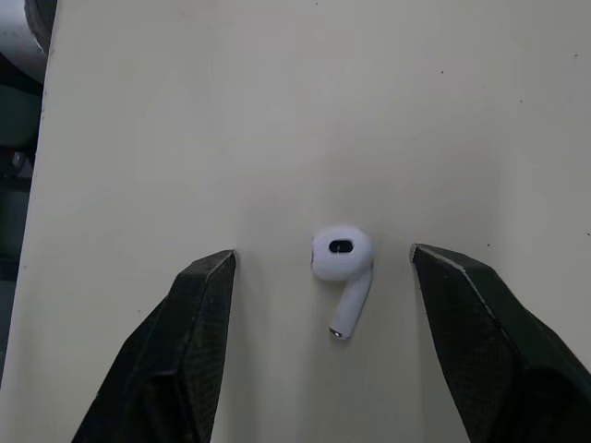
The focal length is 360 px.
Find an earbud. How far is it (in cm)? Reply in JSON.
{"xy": [342, 248], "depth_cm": 10.1}
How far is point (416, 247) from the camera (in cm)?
9.9
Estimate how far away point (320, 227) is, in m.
0.103
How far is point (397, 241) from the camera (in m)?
0.102
